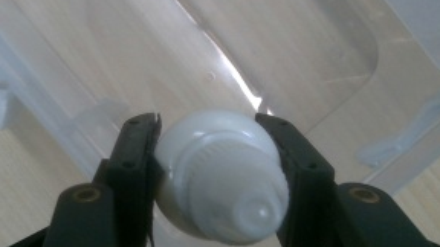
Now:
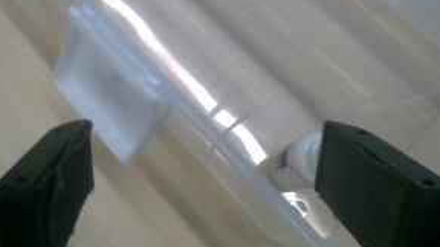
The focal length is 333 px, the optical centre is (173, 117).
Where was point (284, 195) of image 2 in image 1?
hidden
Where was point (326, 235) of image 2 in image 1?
hidden
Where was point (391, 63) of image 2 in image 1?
[334, 13]
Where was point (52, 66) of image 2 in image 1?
out of view
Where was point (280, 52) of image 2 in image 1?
out of view
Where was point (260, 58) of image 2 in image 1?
[184, 0]
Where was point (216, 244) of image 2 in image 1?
hidden
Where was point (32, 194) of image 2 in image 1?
on the gripper
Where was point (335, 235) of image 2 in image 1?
hidden
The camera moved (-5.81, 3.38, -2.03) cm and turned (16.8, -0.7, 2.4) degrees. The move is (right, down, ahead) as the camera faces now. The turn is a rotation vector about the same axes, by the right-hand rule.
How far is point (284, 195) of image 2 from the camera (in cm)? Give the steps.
Same point in image 1: hidden, so can't triangulate
Estimated depth ≈ 22.8 cm
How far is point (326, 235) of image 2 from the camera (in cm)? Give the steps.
Same point in image 1: hidden, so can't triangulate
Estimated depth ≈ 22.2 cm
